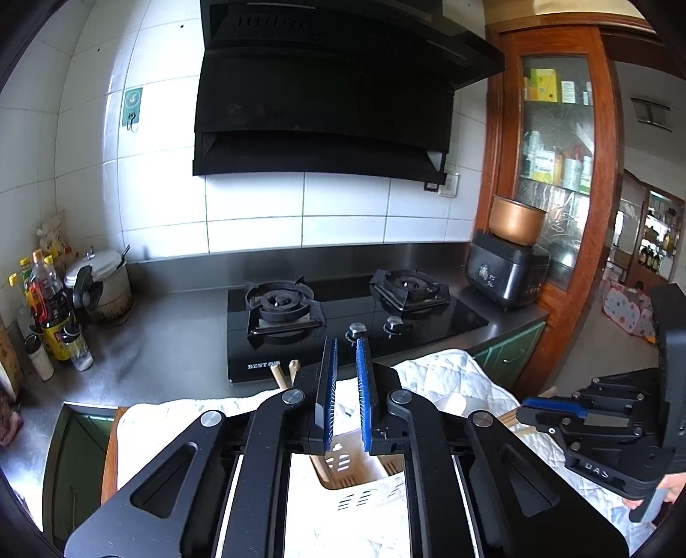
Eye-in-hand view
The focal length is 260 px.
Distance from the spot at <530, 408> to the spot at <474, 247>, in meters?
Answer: roughly 0.867 m
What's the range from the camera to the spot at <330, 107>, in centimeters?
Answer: roughly 67.4 cm
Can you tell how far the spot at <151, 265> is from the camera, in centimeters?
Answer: roughly 70.6 cm
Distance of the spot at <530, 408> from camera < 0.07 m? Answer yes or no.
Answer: no
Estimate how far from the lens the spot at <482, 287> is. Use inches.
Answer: roughly 34.9 in
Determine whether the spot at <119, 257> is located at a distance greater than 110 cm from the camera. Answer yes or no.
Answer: no
